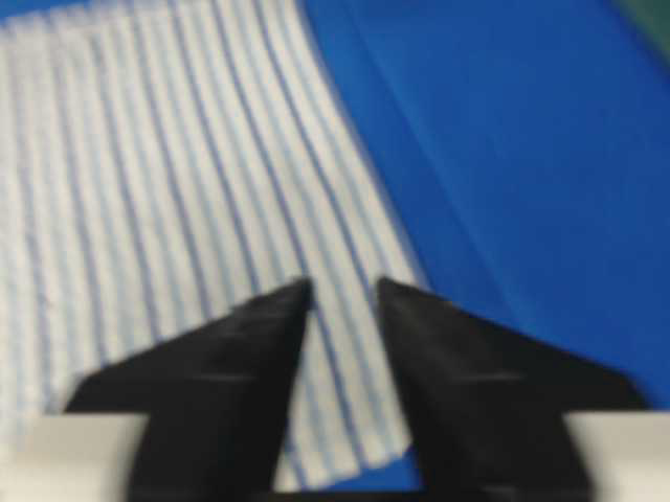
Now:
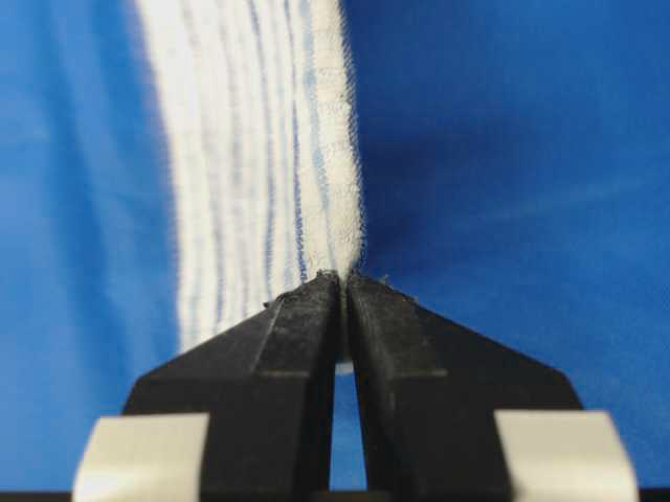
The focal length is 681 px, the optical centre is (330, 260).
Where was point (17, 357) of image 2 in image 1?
out of view
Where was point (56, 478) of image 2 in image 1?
out of view
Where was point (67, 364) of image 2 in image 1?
out of view
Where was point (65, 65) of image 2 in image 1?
out of view
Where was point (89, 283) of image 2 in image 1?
out of view
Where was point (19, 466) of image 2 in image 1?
out of view
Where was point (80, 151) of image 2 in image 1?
out of view
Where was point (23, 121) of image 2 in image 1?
out of view
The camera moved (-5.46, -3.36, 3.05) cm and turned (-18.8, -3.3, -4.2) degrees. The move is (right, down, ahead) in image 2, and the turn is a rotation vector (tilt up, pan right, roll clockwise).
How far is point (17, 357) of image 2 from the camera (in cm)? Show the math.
Match in image 1: out of view, so can't triangulate
Depth by eye ≈ 30.8 cm
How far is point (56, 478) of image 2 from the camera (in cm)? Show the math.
Match in image 1: out of view, so can't triangulate
Depth by eye ≈ 29.5 cm
